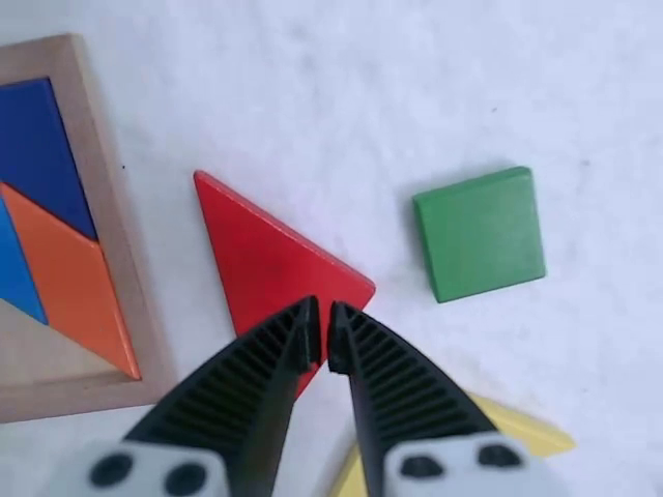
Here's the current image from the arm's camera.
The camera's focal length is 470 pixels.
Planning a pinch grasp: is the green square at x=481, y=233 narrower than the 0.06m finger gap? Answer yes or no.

Yes.

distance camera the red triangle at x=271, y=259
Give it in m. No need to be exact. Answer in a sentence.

The estimated depth of the red triangle at x=271, y=259 from the camera is 0.15m.

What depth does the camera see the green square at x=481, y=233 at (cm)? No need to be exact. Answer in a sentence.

Relative to the camera, the green square at x=481, y=233 sits at a depth of 14cm.

